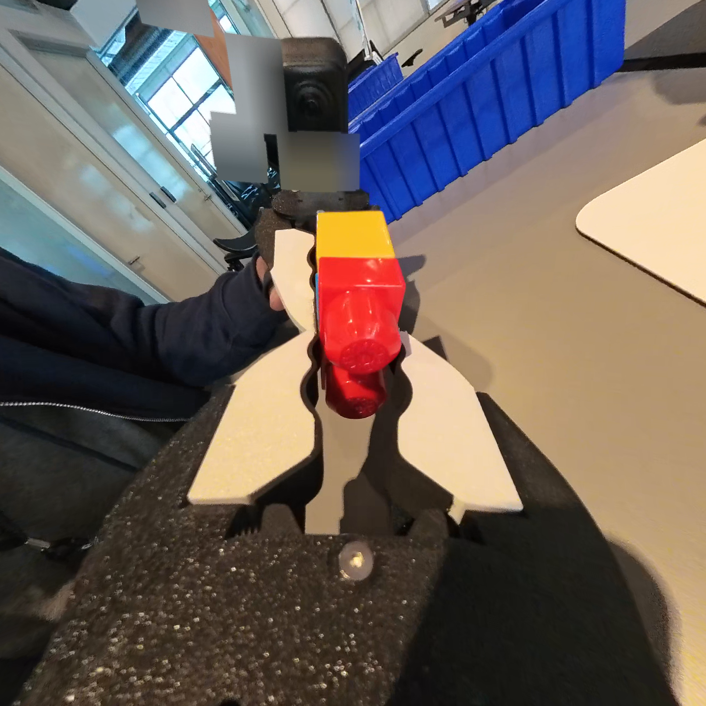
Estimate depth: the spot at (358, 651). About 0.041 m.
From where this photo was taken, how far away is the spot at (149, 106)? The spot at (149, 106) sits about 3.836 m away.
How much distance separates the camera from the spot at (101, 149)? About 2.441 m.
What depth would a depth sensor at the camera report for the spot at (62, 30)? It's about 2.635 m away.
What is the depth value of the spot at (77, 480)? The spot at (77, 480) sits about 0.262 m away.
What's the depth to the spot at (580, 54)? 0.320 m or so.
